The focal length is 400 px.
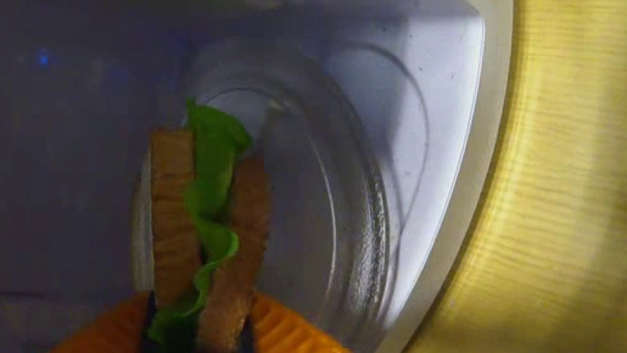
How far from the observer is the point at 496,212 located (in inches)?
6.97

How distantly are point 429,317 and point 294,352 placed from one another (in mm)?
122

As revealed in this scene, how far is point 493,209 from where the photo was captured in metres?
0.178

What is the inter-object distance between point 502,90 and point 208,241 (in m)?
0.130

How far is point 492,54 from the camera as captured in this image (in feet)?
0.435

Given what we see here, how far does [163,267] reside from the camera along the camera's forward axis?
10.7 cm

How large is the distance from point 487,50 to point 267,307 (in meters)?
0.128

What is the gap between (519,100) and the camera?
0.551ft

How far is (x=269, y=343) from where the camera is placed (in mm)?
105

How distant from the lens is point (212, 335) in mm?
104

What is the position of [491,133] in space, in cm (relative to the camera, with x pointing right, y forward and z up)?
(7.6, 15.1, 1.7)

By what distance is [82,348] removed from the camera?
86 mm

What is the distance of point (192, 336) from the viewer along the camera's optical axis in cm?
10.3

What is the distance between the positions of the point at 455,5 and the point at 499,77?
0.127 feet

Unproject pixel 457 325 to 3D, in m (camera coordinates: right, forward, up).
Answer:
(0.083, 0.184, -0.089)

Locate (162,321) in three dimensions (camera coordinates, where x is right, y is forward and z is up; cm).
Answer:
(-4.1, 10.2, -5.0)

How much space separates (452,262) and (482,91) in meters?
0.086
